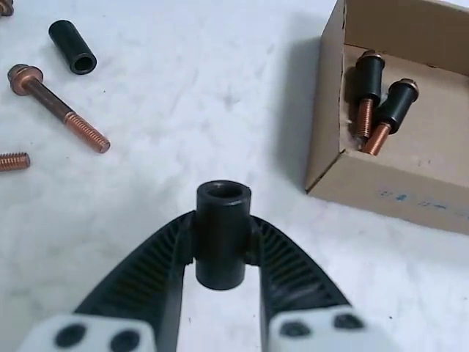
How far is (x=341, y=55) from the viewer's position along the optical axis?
0.188m

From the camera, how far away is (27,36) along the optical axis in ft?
0.780

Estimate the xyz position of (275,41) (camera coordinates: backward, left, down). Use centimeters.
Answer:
(-25.6, -3.3, -9.9)

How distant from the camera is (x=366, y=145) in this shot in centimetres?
21.2

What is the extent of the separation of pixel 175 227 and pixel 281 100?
140mm

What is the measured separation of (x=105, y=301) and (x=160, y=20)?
0.228 m

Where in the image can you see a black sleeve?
(222, 201)

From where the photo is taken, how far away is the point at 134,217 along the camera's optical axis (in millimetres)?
181

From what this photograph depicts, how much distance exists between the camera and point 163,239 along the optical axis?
0.112 m

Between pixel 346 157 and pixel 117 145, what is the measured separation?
0.432 feet

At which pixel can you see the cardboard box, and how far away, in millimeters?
(381, 195), 177 millimeters

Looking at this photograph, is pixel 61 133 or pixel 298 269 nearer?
pixel 298 269

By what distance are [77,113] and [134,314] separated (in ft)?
0.541

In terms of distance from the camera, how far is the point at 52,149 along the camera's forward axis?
19.8cm

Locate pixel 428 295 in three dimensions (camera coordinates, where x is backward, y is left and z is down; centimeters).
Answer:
(-17.5, -10.3, 6.5)

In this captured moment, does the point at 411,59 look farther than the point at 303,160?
Yes

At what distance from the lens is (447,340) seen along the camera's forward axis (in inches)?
6.51

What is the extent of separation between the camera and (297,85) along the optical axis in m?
0.235

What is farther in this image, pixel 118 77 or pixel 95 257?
pixel 118 77
